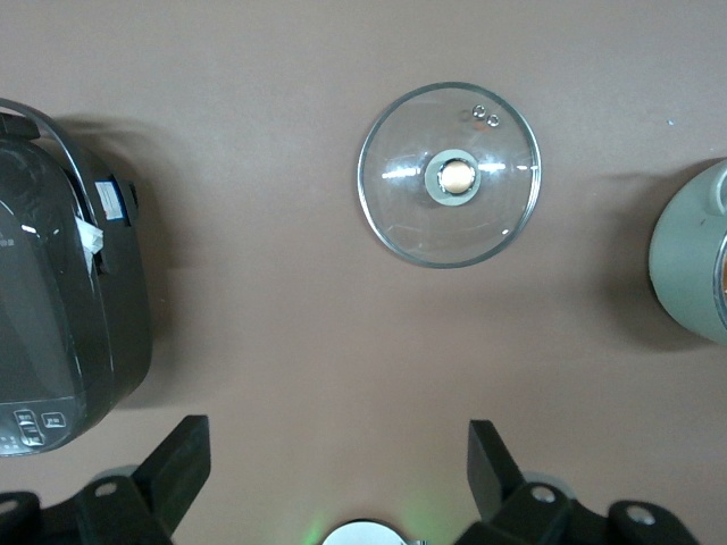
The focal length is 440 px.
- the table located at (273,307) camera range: 63 cm
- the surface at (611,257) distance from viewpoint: 61 cm
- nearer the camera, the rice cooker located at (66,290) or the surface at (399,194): The rice cooker located at (66,290)
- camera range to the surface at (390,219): 60 cm
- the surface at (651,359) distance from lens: 64 cm
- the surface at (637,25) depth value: 54 cm
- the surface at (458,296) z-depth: 62 cm
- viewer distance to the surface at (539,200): 59 cm
